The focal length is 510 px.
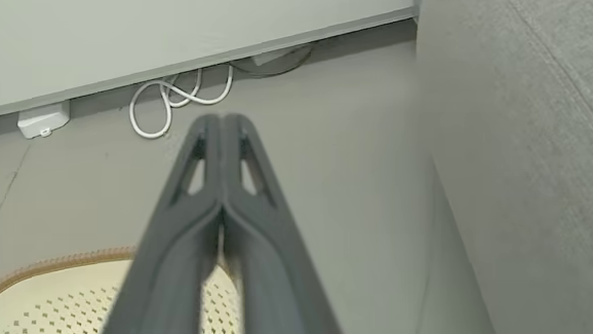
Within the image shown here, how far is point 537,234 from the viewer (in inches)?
11.61

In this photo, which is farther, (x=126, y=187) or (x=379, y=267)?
(x=126, y=187)

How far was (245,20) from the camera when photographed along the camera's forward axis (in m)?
0.781

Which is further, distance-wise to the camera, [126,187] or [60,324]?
[126,187]

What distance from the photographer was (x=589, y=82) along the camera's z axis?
275 mm

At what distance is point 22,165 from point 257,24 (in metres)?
0.489

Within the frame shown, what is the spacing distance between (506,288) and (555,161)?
0.368 feet

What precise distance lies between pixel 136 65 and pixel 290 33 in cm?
26.8

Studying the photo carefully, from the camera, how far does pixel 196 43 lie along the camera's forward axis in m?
0.802

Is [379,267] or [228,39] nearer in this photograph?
[379,267]

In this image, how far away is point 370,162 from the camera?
714 millimetres

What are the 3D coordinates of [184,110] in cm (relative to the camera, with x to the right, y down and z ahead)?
(-19.7, -9.8, 85.6)

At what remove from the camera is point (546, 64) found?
0.986ft

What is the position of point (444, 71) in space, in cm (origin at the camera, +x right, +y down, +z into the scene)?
(12.0, -7.9, 42.4)

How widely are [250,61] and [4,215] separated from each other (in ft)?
1.632

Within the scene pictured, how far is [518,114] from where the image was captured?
31.3 cm

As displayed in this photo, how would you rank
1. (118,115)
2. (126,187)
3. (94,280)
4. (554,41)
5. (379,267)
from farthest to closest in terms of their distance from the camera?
(118,115) > (126,187) > (379,267) > (94,280) > (554,41)

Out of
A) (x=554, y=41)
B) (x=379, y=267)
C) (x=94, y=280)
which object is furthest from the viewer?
(x=379, y=267)

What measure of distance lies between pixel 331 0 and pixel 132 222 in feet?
1.489

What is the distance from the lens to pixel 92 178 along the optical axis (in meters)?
0.791

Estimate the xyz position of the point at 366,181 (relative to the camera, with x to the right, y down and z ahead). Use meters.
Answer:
(0.091, 0.017, 0.694)

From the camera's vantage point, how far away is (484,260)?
396 millimetres

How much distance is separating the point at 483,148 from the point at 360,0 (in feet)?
1.623
